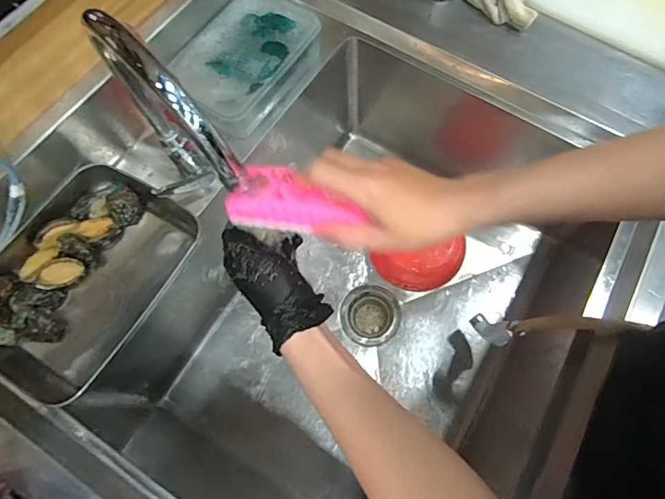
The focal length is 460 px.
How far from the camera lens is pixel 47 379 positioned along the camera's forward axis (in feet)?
1.930

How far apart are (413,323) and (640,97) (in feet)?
1.805

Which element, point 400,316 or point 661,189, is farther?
point 400,316

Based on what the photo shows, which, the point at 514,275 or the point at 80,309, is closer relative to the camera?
the point at 80,309

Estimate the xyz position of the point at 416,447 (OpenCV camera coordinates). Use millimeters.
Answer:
(67, 153, 372)

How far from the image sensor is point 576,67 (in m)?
0.685

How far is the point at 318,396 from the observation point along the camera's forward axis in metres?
0.386

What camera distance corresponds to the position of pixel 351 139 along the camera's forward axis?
1.009 m

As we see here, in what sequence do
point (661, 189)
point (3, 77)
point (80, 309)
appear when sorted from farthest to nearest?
point (80, 309) > point (3, 77) > point (661, 189)

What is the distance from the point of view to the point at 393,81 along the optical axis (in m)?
0.797

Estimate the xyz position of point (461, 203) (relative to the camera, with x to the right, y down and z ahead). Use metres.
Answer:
(0.103, -0.036, 0.356)

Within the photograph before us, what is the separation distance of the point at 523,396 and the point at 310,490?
1.329 feet

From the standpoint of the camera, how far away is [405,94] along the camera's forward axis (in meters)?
0.822

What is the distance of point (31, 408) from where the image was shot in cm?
57.0

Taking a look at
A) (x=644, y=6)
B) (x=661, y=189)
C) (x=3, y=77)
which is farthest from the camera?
(x=644, y=6)

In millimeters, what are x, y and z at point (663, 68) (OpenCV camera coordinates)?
(548, -296, 680)

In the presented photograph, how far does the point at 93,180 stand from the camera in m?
0.644

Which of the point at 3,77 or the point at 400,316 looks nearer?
the point at 3,77

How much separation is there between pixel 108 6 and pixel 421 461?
61.3cm

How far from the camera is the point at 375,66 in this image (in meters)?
0.778

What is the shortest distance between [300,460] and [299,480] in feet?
0.165

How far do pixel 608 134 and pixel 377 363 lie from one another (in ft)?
1.828

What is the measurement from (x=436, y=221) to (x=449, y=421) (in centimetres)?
58.7
